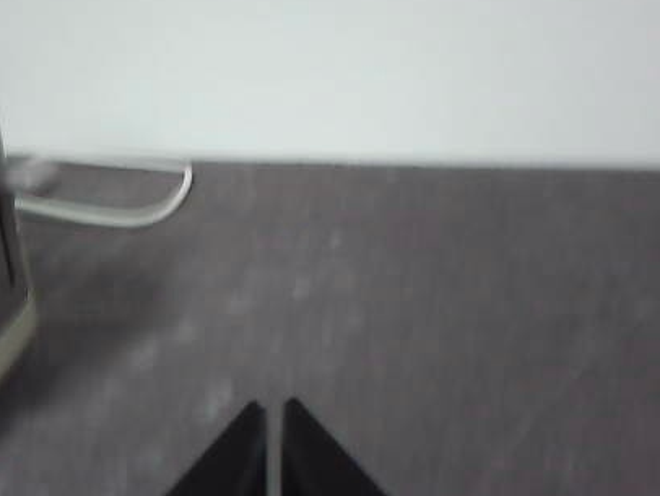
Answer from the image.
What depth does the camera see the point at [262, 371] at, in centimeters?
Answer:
40.3 cm.
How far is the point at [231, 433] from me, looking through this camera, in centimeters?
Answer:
10.7 cm.
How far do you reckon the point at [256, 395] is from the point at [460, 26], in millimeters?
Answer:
427 mm.
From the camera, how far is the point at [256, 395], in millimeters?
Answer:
384 mm.
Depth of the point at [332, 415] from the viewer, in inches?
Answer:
14.5 in.
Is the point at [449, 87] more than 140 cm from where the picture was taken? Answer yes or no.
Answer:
No.
